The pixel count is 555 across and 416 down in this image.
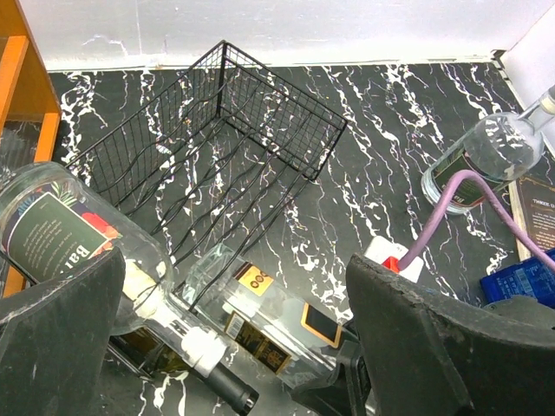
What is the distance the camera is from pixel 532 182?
68.6cm

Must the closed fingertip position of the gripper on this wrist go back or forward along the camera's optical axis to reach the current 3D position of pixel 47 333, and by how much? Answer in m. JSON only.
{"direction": "back", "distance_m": 0.064}

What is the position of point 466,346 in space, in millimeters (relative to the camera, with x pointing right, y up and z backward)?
(36, -26, -74)

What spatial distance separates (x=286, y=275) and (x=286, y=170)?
0.172 meters

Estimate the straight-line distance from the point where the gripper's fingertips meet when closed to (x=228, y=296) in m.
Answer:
0.242

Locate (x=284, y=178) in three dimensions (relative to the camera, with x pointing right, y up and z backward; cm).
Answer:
(1.0, 4.5, -59.3)

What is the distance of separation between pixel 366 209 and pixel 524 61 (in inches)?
21.99

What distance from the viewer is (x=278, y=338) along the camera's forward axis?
14.22 inches

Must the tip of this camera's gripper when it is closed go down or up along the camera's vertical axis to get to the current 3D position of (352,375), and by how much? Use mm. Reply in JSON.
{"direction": "down", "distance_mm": 108}

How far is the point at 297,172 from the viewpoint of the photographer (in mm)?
605

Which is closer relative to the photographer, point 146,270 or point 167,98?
point 146,270

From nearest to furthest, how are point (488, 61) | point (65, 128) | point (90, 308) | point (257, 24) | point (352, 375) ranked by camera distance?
point (90, 308) → point (352, 375) → point (65, 128) → point (257, 24) → point (488, 61)

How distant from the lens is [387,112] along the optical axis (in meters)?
0.710

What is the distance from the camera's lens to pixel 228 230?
53.0 centimetres

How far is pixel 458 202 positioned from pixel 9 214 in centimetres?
58.4

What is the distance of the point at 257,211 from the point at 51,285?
46.0 centimetres

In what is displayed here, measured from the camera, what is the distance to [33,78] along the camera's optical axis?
46.3cm

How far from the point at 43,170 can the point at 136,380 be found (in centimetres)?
26.1

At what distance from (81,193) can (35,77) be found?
26.8 centimetres

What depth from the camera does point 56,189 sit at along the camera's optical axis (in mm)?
298

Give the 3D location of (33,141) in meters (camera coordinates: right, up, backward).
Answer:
(-0.353, 0.096, -0.507)

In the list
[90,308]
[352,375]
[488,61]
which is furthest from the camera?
[488,61]

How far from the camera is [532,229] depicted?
634 mm

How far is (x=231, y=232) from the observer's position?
530 mm

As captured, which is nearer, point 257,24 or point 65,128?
point 65,128

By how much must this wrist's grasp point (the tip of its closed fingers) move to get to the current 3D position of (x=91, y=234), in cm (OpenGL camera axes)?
(-12.9, -0.2, -13.4)

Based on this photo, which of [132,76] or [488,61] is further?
[488,61]
